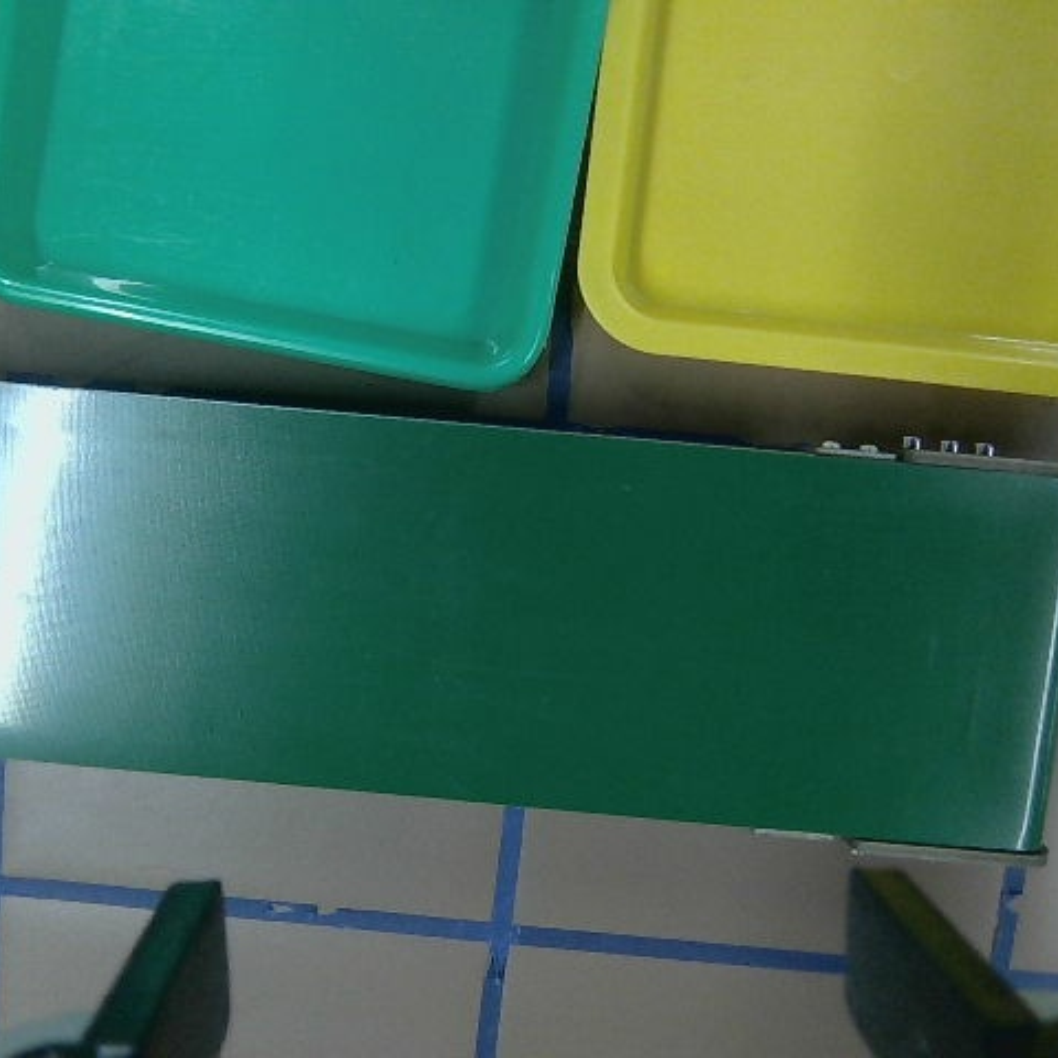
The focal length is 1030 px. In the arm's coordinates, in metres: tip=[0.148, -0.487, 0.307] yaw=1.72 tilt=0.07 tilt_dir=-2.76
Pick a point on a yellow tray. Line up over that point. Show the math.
Yellow tray: at (893, 188)
Where the gripper would land: (497, 650)
Gap right in the image ≈ 0.175 m
Gap up in the image ≈ 0.190 m
Image right, in the arm's axes = (cos(yaw), sin(yaw)) = (cos(1.72), sin(1.72)) = (-0.149, 0.989)
Image up, in the arm's axes = (-sin(yaw), cos(yaw)) = (-0.989, -0.149)
Move = gap right × image right + gap up × image up = 0.175 × (-0.149, 0.989) + 0.190 × (-0.989, -0.149) = (-0.214, 0.145) m
Target = tip + move = (0.148, -0.487) + (-0.214, 0.145) = (-0.066, -0.342) m
Distance to move = √((-0.214)² + 0.145²) = 0.258 m
Lined up before the move (within 0.02 m)? 0.258 ≥ 0.02, so no
